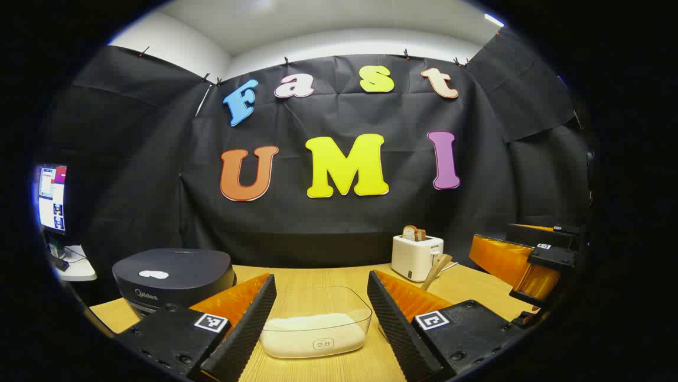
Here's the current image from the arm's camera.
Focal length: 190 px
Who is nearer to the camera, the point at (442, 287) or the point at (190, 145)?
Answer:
The point at (442, 287)
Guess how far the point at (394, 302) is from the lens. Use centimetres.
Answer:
9.0cm
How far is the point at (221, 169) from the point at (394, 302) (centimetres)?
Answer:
96.5cm
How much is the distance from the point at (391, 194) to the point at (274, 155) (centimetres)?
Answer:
54.3cm
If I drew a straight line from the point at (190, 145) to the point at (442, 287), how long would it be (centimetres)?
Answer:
136.4cm
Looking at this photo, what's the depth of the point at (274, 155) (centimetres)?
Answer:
79.8cm
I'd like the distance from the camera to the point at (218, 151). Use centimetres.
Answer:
82.5cm
